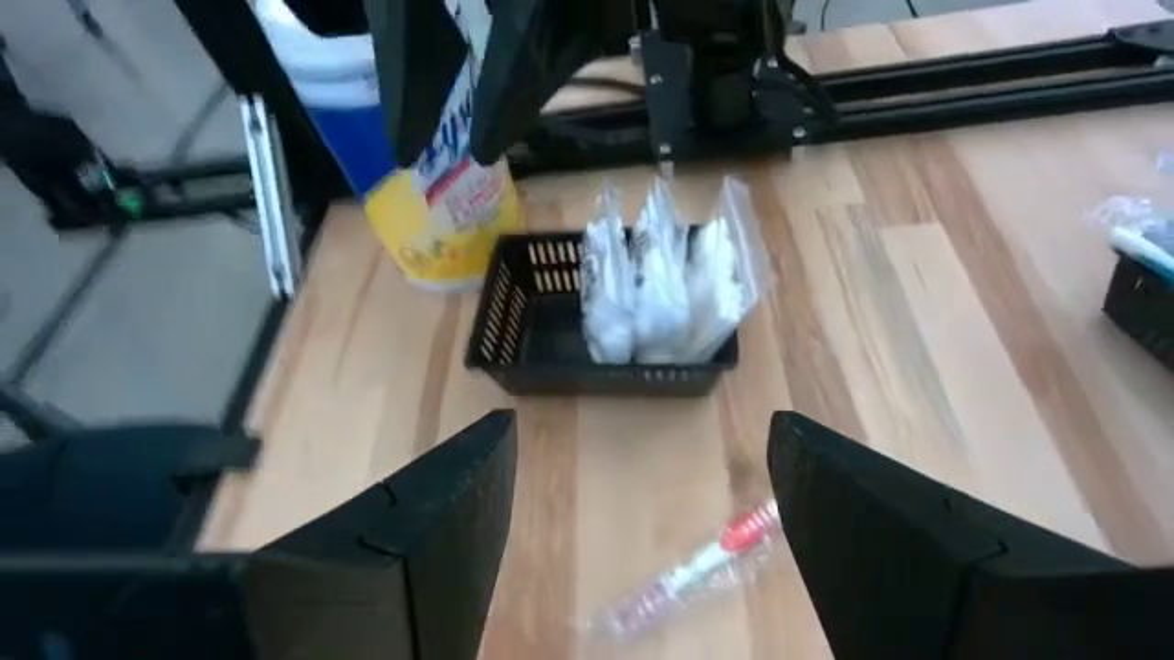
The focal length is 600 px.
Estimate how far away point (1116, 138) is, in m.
0.452
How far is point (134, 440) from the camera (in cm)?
62.6
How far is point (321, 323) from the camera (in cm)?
46.0
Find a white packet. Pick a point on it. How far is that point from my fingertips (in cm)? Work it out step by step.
Where the fingertips would meet: at (645, 434), depth ≈ 10.9 cm
White packet: at (606, 272), depth ≈ 34.3 cm
Ahead = object depth - fingertip depth = 34.3 - 10.9 = 23.4 cm
Right of the fingertips ≈ 0.0 cm
Down from the fingertips ≈ -5.4 cm
Distance = sqrt(ahead^2 + right^2 + down^2) = sqrt(23.4^2 + 0.0^2 + (-5.4)^2) = 24.0 cm
